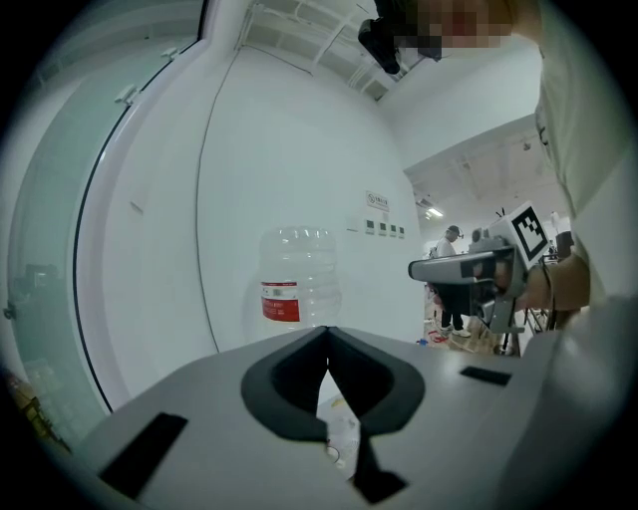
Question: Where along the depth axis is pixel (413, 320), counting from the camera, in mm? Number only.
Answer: 1163

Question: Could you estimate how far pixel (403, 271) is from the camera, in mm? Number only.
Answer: 1118

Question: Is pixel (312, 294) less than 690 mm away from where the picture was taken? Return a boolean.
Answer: True

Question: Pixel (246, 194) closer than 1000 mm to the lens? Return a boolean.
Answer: True

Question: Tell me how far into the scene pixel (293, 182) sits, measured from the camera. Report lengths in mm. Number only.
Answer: 695

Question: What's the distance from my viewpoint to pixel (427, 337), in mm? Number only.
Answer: 1143

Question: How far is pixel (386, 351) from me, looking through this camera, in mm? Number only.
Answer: 67

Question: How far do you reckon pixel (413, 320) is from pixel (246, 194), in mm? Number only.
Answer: 1532

